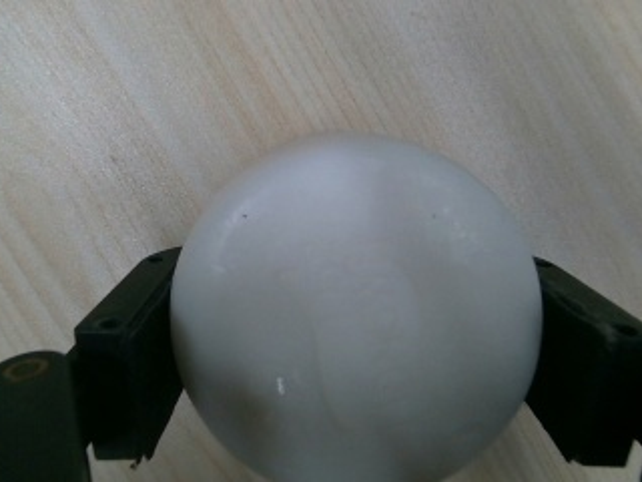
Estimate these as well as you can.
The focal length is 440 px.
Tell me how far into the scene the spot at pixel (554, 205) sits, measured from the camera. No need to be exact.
About 11 cm.
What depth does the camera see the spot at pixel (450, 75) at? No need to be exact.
About 10 cm.
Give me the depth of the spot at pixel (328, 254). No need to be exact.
About 6 cm.
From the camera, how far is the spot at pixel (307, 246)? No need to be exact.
About 6 cm.
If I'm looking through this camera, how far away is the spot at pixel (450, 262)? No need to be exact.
About 7 cm.
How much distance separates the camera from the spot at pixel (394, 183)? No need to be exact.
About 7 cm.
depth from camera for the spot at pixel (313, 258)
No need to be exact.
About 6 cm.
